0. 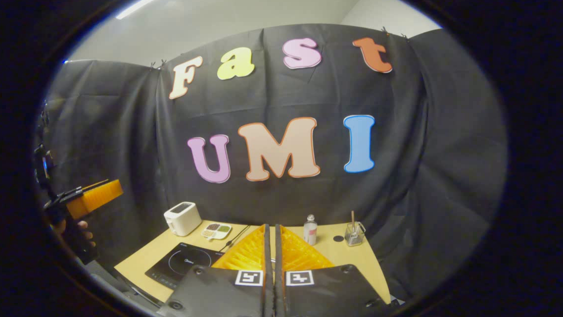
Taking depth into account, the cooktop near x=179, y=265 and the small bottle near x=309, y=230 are 566 mm apart.
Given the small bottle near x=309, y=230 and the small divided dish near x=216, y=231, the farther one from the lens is the small divided dish.
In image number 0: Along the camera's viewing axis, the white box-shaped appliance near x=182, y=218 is 645 mm out.
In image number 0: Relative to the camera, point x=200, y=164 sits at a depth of 798 mm.
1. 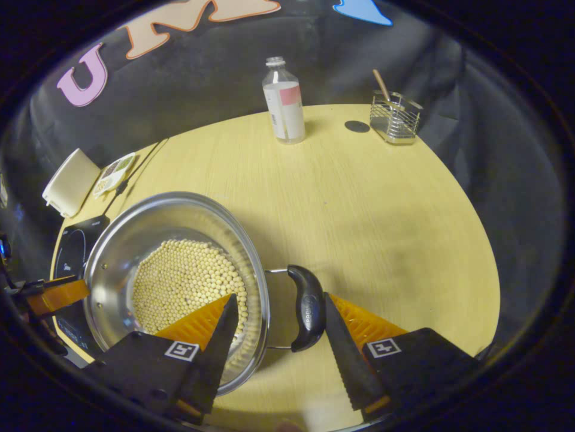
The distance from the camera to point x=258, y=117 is 442 mm.
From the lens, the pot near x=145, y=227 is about 211 mm away.
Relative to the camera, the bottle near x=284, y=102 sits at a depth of 270 mm.
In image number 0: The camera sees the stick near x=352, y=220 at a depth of 612 mm.
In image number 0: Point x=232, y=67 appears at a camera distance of 688 mm.
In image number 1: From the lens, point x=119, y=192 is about 311 mm away.
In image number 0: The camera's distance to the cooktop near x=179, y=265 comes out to 361 mm.
